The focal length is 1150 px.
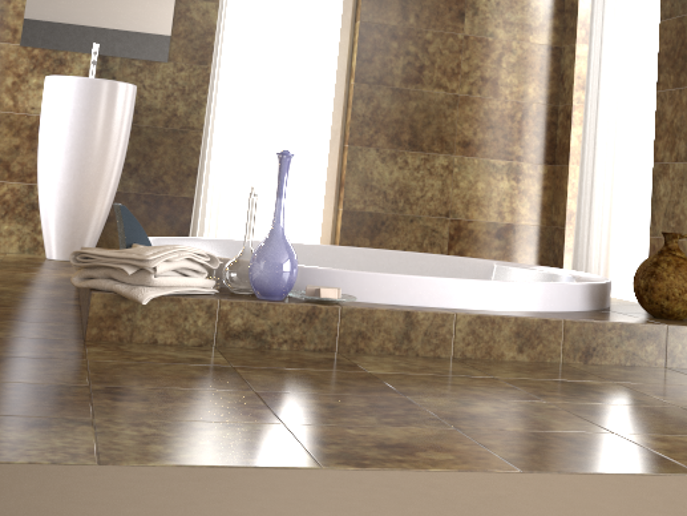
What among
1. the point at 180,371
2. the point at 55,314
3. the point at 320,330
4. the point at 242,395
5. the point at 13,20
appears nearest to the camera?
the point at 242,395

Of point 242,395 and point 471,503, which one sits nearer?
point 471,503

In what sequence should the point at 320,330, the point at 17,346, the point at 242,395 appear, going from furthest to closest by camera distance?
the point at 320,330, the point at 17,346, the point at 242,395

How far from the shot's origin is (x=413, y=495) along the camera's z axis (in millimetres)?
1777

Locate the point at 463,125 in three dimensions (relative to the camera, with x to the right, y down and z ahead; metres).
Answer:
(0.69, -0.76, 6.67)

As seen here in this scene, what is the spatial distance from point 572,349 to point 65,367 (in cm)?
148

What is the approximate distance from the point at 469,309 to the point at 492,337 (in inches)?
5.8

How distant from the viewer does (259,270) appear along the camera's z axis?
3242mm

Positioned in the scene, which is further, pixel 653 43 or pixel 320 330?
pixel 653 43

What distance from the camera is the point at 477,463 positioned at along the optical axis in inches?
79.2

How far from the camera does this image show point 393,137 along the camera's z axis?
21.6ft

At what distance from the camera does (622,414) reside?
2.61 m

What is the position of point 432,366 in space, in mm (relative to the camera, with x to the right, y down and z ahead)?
(236, 274, 3143)

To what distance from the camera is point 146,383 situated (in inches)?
100.0

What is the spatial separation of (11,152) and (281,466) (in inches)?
182

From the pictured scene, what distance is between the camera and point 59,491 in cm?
166

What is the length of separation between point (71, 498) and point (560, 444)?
3.14 ft

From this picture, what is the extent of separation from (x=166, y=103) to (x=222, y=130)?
34 cm

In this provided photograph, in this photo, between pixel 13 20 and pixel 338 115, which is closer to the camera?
pixel 13 20

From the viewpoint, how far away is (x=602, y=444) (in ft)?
7.39

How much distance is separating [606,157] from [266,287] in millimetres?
3286

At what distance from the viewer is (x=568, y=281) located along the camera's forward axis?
4.43 meters

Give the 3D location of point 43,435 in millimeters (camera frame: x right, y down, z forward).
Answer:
(-477, 270, 1981)
